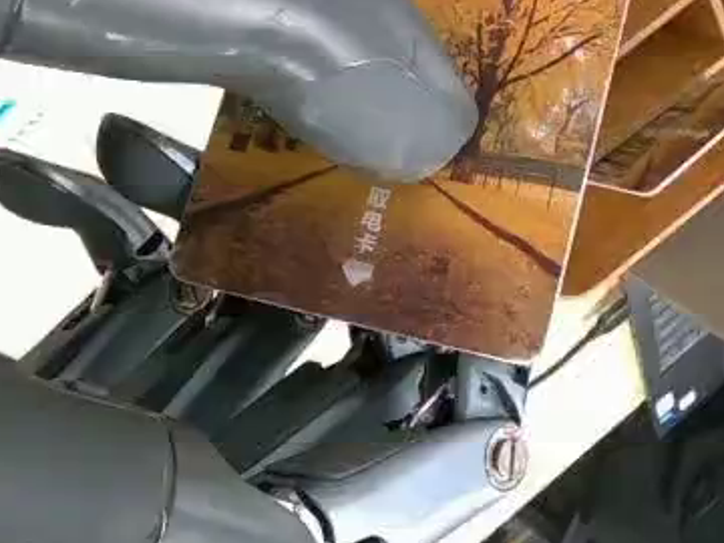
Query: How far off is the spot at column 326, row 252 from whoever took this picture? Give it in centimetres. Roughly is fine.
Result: About 13 cm from the camera.
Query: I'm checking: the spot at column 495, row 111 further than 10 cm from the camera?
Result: yes
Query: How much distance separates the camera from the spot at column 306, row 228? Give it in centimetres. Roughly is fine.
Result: Somewhere near 13 cm.
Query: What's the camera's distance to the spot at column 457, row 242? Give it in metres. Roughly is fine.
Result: 0.13 m, roughly.
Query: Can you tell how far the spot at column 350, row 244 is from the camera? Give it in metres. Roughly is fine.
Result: Around 0.13 m.
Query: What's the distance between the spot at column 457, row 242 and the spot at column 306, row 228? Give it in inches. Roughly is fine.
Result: Close to 1 in.
